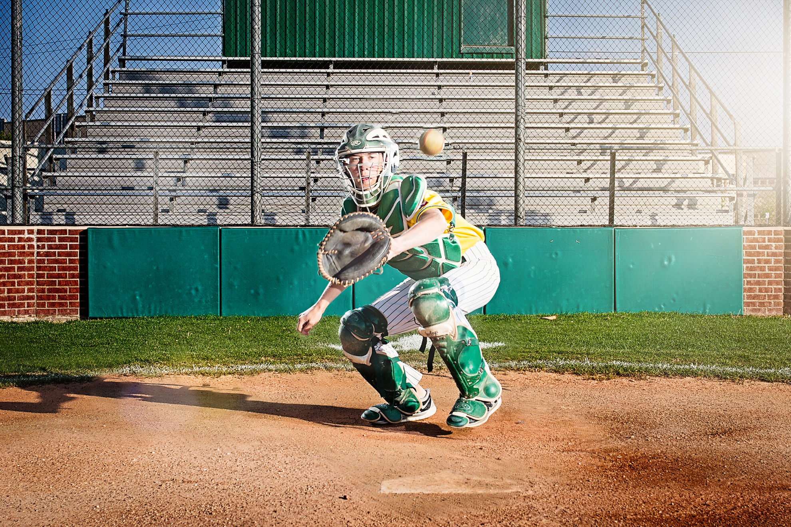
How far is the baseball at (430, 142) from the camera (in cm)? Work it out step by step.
Opposite edges: (431, 128), (431, 155)
Physical size ≈ 16.1 cm
Size in pixels = 155 - 128 = 27 px
Focal length ≈ 650 px
Depth = focal length * physical size / size in pixels = 650 * 16.1 / 27 = 387.6 cm
